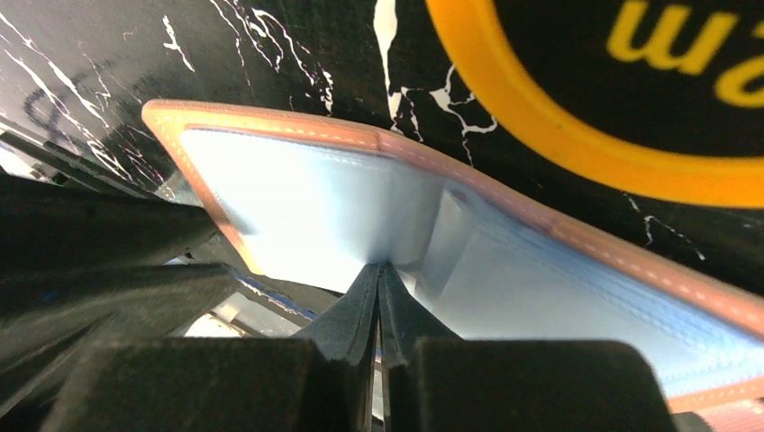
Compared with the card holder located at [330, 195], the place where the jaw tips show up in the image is lower.
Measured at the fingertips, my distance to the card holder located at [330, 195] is 4.5 centimeters.
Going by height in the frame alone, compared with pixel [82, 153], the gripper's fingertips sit lower.
